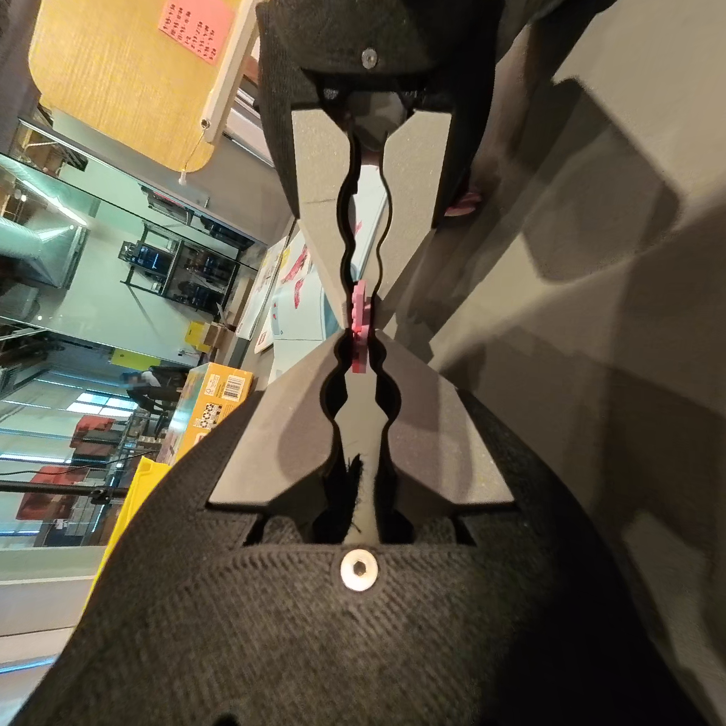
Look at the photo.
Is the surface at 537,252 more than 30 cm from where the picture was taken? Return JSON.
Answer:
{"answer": false}
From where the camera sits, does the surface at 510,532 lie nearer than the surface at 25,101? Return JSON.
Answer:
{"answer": true}
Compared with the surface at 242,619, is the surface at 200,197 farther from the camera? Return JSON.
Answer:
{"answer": true}
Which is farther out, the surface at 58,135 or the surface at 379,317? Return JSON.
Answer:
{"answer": "surface at 58,135"}
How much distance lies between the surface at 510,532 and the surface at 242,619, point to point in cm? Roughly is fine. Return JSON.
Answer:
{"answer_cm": 5}
